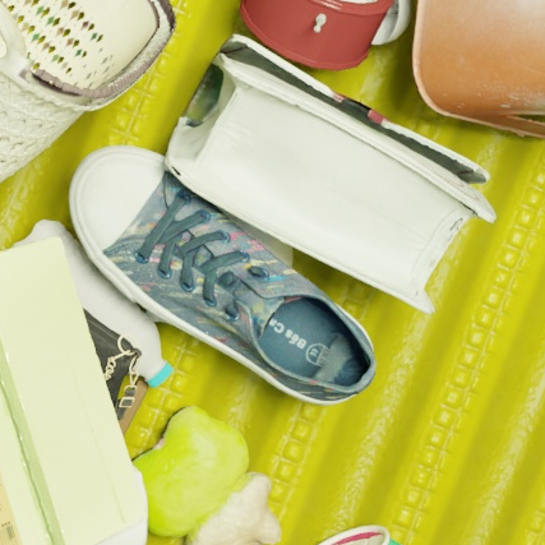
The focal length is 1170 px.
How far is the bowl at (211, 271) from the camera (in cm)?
80.1
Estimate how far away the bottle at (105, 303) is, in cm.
79.7
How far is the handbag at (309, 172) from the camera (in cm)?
76.2
